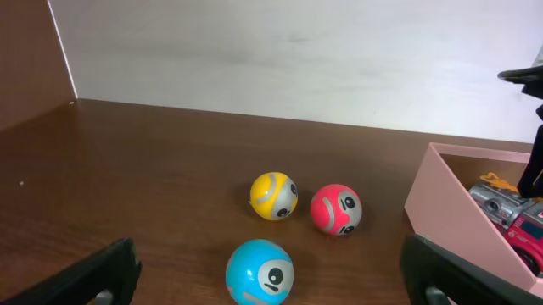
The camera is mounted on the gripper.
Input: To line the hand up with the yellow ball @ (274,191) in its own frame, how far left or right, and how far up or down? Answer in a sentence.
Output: Aligning the claw with the yellow ball @ (274,191) in the gripper's frame takes 0.2 centimeters right and 10.9 centimeters down.
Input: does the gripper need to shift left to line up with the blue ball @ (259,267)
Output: Yes.
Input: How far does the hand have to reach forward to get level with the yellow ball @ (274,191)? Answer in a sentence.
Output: In the pointing direction, the distance still to close between the jaws and the yellow ball @ (274,191) is 19.8 centimeters.
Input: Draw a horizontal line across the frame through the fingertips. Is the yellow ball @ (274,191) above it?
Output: Yes.
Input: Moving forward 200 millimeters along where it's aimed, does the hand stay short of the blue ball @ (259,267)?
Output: No.
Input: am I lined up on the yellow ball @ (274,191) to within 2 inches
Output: No.
